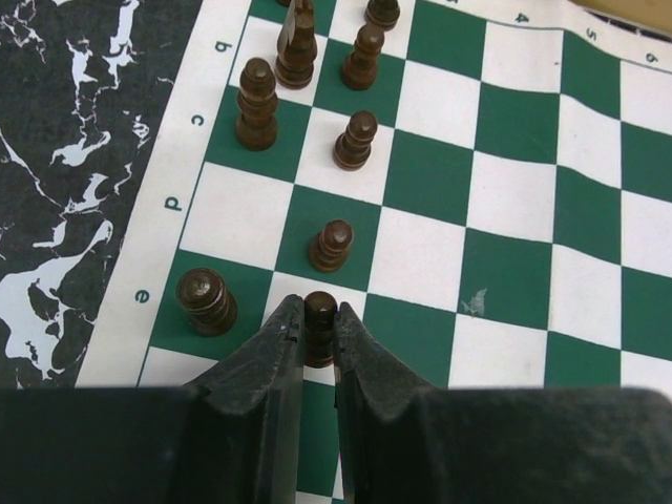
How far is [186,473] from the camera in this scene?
0.120 feet

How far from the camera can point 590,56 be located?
0.747 feet

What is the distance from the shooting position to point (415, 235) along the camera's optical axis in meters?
0.186

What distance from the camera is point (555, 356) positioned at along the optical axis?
0.182 meters

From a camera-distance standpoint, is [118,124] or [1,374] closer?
[1,374]

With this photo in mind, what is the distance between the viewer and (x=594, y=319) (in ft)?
0.622

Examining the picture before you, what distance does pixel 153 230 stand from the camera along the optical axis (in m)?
0.169

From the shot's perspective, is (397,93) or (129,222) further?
(397,93)

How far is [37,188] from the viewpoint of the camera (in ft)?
0.547

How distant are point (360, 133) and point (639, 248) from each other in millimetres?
137

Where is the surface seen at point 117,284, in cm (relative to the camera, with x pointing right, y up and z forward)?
(-7.9, -1.2, 16.1)

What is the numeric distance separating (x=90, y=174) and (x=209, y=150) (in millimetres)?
46

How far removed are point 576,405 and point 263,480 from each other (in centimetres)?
4.2

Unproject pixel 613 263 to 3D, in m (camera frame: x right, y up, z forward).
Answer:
(0.121, -0.005, 0.199)

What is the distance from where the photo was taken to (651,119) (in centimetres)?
22.4

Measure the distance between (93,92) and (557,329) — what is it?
211mm

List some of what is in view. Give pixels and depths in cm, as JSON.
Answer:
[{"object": "board", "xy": [561, 210], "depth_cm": 20.1}, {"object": "dark pawn", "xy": [320, 305], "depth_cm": 14.0}]

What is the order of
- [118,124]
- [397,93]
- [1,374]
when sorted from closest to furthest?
[1,374] → [118,124] → [397,93]
